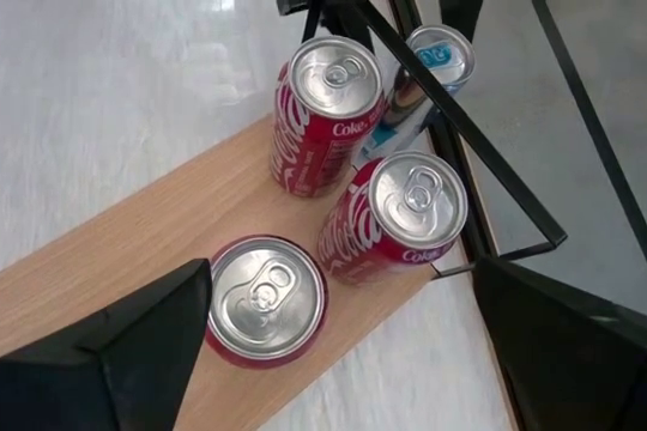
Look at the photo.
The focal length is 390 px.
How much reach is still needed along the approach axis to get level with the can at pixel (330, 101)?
124 millimetres.
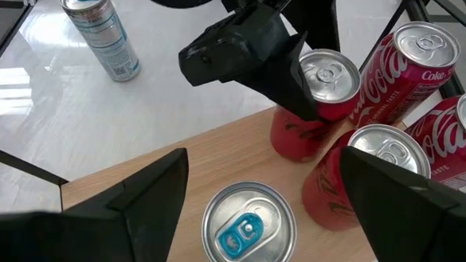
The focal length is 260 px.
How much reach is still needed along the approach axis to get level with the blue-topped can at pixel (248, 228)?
15 millimetres.
